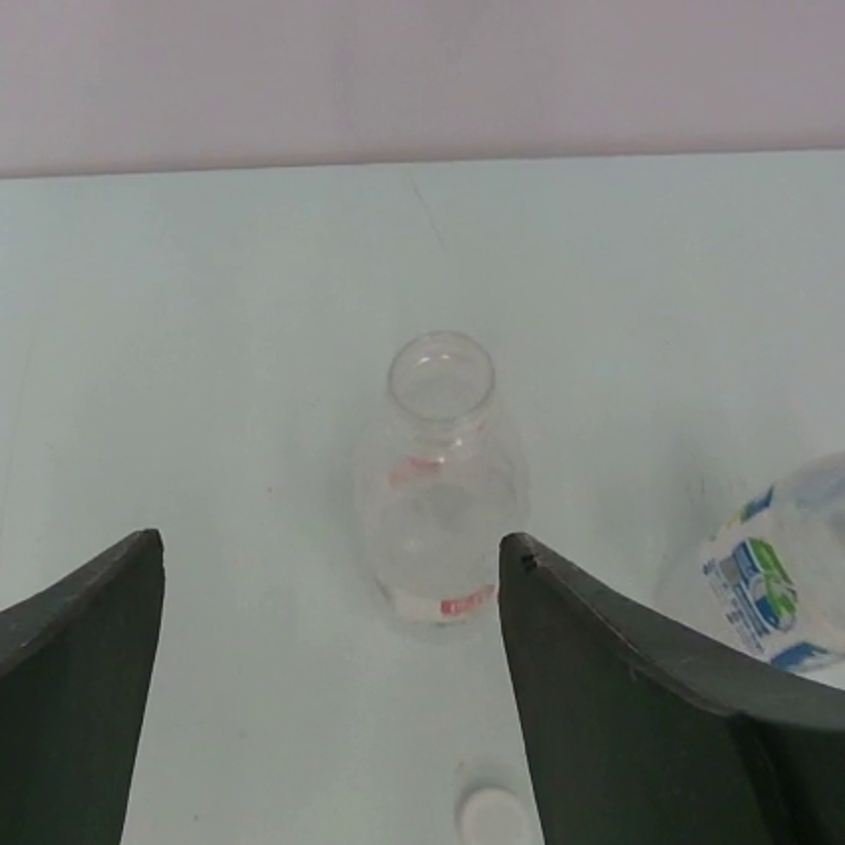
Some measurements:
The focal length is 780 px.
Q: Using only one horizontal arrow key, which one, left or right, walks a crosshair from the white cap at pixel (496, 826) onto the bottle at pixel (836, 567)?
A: right
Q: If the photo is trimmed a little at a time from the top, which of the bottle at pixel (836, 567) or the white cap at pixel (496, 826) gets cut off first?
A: the bottle
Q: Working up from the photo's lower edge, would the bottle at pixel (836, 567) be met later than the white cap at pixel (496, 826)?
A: yes
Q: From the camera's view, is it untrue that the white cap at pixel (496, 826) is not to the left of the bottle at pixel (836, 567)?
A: yes
